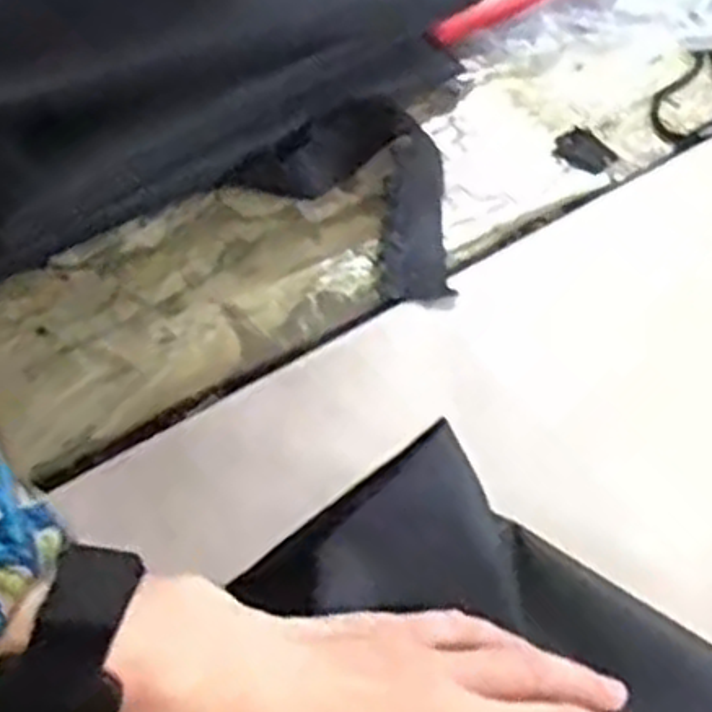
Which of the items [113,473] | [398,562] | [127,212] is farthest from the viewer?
[127,212]

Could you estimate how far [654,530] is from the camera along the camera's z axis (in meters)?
0.454

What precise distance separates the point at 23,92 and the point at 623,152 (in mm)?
309

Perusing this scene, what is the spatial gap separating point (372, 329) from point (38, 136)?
177mm

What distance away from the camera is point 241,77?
517mm

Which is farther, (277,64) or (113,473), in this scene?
(277,64)

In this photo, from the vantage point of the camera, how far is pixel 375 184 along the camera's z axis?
0.540 metres

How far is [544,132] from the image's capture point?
0.573 m

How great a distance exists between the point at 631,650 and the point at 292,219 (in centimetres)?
25.2

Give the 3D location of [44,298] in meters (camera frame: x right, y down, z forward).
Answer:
(-0.146, -0.028, 0.500)

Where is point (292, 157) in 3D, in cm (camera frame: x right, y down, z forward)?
(-3.3, -10.2, 53.8)

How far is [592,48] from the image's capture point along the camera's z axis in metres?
0.589

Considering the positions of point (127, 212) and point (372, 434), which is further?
point (127, 212)

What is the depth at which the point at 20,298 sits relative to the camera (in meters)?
0.498

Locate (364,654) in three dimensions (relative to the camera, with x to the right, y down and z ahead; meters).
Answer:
(0.003, 0.093, 0.357)

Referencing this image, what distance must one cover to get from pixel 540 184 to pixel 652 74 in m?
0.109

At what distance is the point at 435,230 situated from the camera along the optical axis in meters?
0.520

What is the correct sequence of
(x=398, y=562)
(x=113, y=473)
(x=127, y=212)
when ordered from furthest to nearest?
(x=127, y=212) > (x=113, y=473) > (x=398, y=562)

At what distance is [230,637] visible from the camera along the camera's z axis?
33.4cm

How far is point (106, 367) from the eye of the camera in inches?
19.14

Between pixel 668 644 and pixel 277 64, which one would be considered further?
pixel 277 64

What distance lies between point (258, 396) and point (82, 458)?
0.078 metres

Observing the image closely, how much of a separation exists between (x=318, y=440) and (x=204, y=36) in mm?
204
